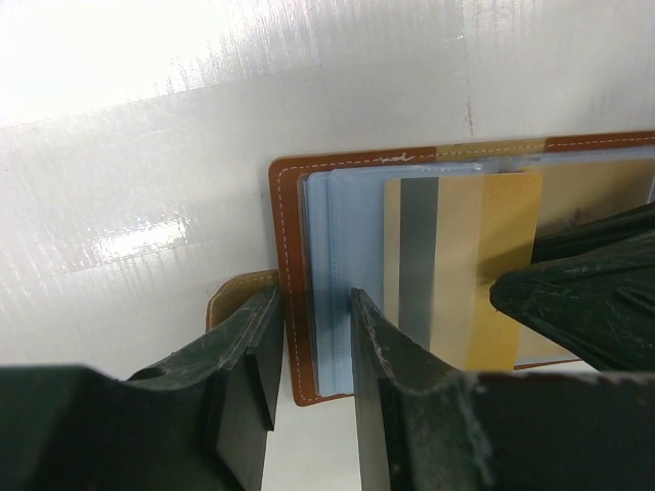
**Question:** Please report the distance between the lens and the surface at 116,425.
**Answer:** 1.5 inches

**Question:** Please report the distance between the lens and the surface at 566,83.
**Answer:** 5.5 inches

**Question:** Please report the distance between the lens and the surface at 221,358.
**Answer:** 3.2 inches

